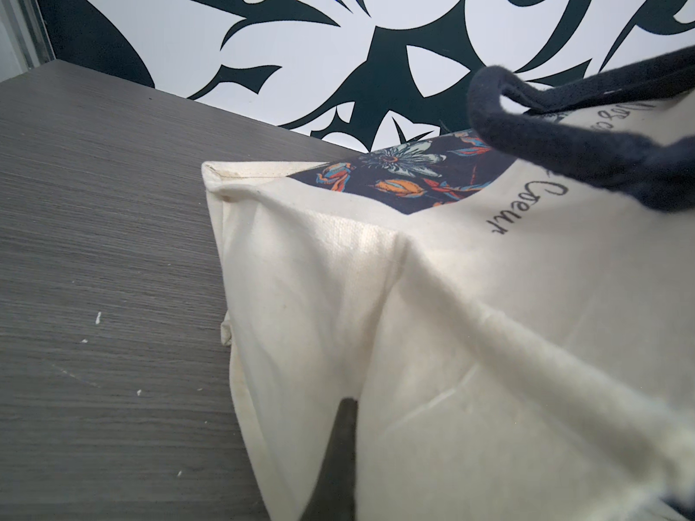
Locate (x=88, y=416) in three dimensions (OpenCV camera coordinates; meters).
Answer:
(-0.160, 0.090, 0.187)

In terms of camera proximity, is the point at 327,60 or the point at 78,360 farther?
the point at 327,60

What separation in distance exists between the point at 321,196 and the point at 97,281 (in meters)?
0.215

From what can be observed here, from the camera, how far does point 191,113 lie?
45.2 centimetres

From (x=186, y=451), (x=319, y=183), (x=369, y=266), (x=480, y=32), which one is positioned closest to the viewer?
(x=369, y=266)

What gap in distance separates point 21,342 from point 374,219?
251mm

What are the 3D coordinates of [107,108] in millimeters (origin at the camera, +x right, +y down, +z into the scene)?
(-324, -192, 394)

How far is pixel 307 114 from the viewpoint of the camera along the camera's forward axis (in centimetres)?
51.5

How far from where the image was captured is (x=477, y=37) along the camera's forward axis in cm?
44.5

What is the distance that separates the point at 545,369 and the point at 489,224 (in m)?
0.064

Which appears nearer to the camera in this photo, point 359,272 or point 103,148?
point 359,272

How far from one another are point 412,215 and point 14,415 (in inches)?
9.90

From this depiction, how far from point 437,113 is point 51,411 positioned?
587 millimetres

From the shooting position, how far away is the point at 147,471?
0.179 meters

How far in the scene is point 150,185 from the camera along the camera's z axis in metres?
0.327

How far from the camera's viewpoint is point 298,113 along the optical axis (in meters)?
0.515

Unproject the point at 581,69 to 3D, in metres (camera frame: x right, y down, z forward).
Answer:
(0.401, -0.306, 0.476)

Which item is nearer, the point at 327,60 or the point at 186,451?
the point at 186,451

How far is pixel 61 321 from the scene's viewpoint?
216 millimetres

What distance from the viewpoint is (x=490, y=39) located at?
44.7cm

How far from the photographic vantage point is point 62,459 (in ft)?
0.565

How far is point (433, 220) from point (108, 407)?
0.227m

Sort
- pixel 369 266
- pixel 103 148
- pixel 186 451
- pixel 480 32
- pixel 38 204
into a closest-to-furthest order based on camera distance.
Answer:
pixel 369 266 < pixel 186 451 < pixel 38 204 < pixel 103 148 < pixel 480 32
